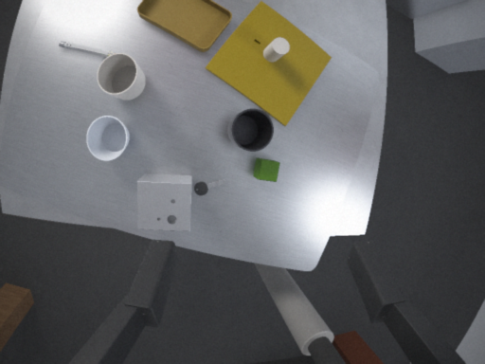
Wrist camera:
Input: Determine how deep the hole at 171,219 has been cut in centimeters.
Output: 1.3
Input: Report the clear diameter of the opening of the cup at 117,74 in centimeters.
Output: 5.4
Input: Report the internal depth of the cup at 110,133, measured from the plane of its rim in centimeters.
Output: 4.3
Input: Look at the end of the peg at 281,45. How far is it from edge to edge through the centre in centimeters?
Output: 2.7
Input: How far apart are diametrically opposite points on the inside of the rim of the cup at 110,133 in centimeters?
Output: 5.9
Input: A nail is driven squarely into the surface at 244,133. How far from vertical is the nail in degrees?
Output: 0
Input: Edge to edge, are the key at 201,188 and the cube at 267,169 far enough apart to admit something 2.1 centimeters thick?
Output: Yes
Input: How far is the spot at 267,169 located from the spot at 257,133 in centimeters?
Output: 6.1
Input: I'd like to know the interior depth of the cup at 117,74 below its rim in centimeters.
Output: 6.2
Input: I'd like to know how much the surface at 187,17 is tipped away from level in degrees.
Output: 0
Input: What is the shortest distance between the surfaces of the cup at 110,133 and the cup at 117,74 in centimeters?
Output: 2.8
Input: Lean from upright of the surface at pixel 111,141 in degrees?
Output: 90
